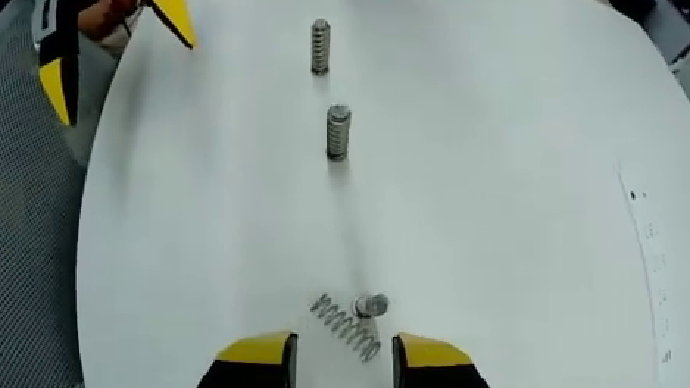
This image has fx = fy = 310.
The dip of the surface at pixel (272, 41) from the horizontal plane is 0 degrees.
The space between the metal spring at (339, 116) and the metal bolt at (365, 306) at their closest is 10.2 cm.
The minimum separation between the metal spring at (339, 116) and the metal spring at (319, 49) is 8.1 cm.
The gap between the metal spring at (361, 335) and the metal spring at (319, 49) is 18.9 cm.
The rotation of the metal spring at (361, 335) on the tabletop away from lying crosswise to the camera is 46 degrees.
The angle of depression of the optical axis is 68 degrees.
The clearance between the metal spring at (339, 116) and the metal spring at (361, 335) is 10.0 cm.
